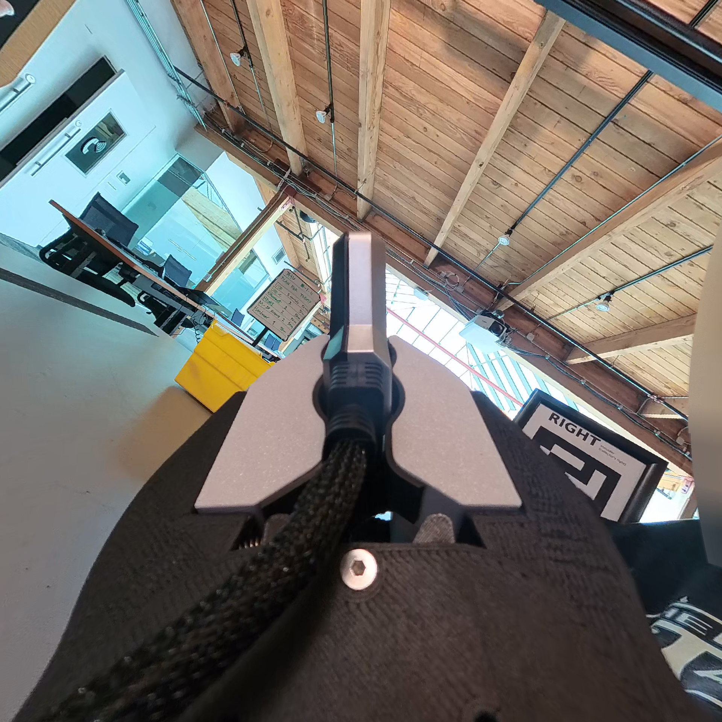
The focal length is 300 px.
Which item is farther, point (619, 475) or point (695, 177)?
point (695, 177)

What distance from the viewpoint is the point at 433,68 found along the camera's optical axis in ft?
8.24

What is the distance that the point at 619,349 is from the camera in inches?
136.42

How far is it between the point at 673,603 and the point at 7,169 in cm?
572.5

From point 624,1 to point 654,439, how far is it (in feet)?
15.36

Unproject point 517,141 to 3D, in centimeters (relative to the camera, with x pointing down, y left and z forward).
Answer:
(-186.0, -133.0, 257.2)

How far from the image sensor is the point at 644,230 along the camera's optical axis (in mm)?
2514

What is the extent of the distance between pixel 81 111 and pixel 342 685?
18.107ft

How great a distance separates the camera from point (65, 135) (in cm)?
351.2

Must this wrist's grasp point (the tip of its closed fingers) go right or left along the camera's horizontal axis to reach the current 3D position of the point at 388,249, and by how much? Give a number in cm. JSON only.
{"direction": "right", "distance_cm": 41.2}

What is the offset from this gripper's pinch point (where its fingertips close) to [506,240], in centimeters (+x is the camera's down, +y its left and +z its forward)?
(-127.2, -154.5, 306.8)

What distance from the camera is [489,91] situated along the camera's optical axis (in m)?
2.40

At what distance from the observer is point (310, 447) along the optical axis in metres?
0.08

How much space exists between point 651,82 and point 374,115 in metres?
2.24

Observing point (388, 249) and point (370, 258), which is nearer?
point (370, 258)

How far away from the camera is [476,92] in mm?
2453

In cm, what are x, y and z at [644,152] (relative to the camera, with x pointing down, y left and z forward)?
(-144.3, -196.4, 210.0)

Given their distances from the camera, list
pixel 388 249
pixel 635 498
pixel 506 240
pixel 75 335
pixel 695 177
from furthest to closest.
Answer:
pixel 388 249 → pixel 506 240 → pixel 695 177 → pixel 635 498 → pixel 75 335

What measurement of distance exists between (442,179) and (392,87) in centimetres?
98.3

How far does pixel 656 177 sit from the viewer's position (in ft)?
7.11

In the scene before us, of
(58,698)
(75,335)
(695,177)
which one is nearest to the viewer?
(58,698)

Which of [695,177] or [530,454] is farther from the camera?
[695,177]

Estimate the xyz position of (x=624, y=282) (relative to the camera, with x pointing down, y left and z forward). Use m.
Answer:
(-0.781, -2.636, 3.031)

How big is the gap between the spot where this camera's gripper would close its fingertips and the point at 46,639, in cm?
15.5

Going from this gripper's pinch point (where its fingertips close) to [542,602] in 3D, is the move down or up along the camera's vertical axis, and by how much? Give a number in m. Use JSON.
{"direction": "down", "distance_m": 0.046}

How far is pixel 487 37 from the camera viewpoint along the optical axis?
6.959 ft

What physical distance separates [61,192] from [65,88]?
113.2 centimetres
